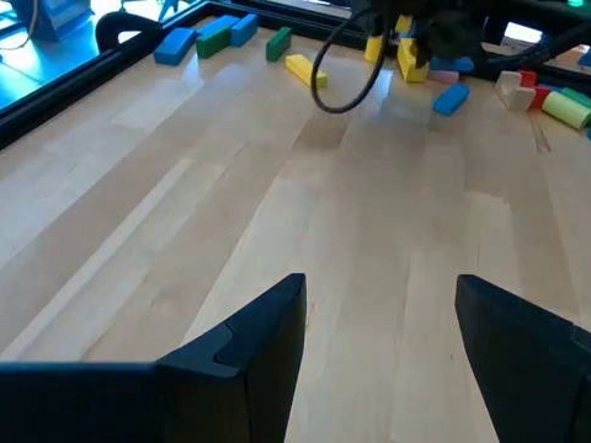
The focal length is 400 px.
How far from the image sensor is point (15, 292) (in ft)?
0.91

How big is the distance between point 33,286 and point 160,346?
0.10 metres

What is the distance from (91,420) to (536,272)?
1.181ft

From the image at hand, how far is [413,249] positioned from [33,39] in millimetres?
2795

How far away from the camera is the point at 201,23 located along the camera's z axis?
635 mm

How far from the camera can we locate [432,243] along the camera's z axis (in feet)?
1.10

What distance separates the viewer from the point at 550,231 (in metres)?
0.36

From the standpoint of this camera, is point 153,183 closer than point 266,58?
Yes

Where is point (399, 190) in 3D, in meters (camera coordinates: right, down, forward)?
(0.102, -0.031, 0.383)

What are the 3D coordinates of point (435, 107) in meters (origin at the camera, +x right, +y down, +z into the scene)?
(0.182, -0.148, 0.503)

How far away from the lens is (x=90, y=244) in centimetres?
31.2

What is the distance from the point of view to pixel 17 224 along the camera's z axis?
32.0 cm

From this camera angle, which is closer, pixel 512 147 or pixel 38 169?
pixel 38 169

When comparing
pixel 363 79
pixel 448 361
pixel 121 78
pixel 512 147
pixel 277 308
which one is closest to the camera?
pixel 277 308

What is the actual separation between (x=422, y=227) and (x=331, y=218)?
0.271 ft

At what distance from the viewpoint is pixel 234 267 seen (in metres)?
0.30

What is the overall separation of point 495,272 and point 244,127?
0.956ft

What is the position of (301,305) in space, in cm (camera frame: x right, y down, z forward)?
(0.2, 2.0, 9.5)

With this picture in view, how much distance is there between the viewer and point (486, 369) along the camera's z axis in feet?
0.28

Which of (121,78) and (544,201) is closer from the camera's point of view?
(544,201)

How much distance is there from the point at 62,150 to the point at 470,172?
405 mm

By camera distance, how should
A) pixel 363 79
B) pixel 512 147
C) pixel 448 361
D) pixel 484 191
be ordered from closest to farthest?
1. pixel 448 361
2. pixel 484 191
3. pixel 512 147
4. pixel 363 79

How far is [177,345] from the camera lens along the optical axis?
0.26 metres
